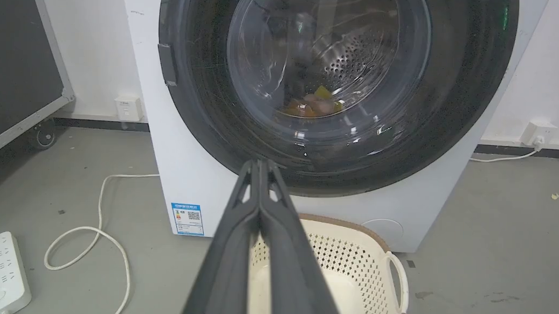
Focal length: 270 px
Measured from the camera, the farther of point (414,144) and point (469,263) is point (469,263).
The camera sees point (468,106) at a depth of 15.9 inches.
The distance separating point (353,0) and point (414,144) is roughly 9.8 inches.
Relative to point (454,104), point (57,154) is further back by 22.0 inches.
